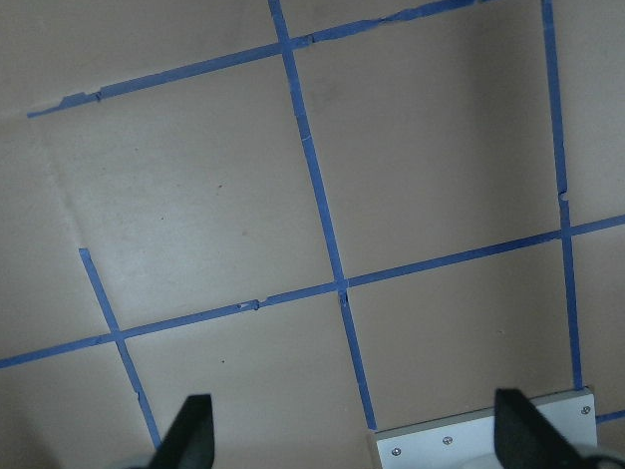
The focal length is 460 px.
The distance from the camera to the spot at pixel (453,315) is 20 inches.
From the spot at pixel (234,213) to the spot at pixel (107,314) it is 7 inches.
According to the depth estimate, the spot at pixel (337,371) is 20 inches from the camera.
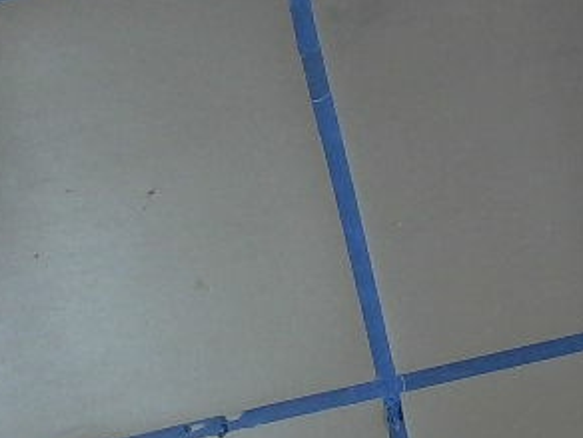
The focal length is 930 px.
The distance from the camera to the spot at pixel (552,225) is 18 inches.
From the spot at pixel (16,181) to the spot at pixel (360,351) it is 8 inches.
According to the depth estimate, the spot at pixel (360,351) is 19 inches from the camera.
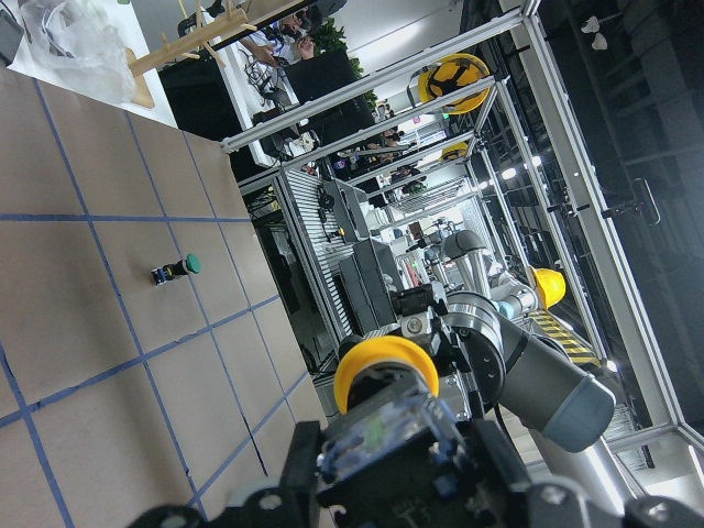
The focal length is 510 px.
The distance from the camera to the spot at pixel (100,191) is 34 inches.
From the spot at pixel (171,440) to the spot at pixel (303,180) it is 67 inches.
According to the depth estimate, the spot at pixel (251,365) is 46 inches from the camera.
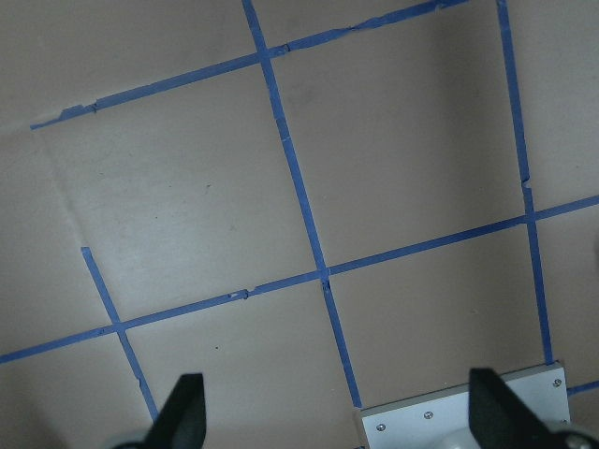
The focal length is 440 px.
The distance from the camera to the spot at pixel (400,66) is 17 inches.
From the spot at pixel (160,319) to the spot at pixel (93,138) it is 8 inches.
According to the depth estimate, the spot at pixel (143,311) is 20 inches from the camera.
